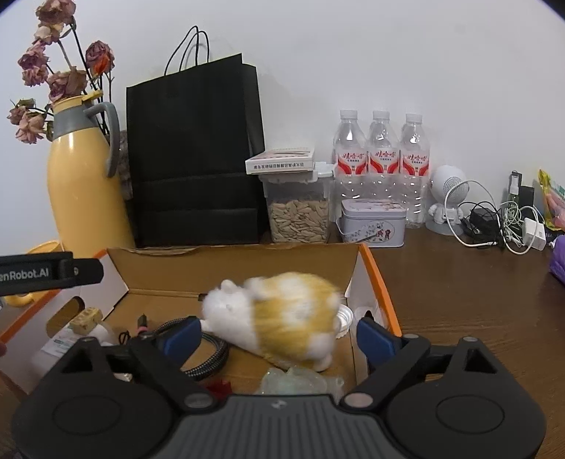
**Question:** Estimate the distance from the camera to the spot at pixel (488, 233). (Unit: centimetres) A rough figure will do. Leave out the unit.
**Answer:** 42

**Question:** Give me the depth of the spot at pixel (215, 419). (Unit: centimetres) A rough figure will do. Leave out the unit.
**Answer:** 5

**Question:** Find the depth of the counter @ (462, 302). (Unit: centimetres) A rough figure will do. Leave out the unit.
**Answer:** 27

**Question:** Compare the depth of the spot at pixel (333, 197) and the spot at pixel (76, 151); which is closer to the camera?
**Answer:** spot at pixel (76, 151)

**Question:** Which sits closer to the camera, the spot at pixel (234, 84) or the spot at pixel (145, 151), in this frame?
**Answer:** spot at pixel (234, 84)

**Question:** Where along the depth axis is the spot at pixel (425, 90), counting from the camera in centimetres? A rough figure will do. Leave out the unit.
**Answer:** 44

